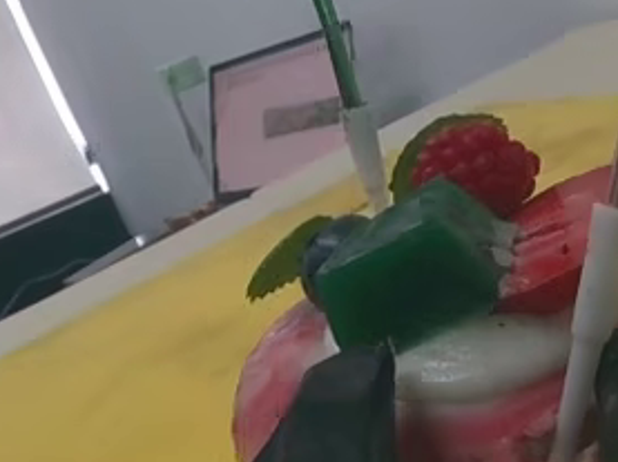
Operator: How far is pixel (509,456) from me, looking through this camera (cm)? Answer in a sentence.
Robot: Pixel (509,456) has a depth from the camera of 9.0 cm.
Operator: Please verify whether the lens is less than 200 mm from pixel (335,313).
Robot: Yes.
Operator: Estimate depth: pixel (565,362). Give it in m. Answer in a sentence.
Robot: In this image, the depth of pixel (565,362) is roughly 0.094 m.
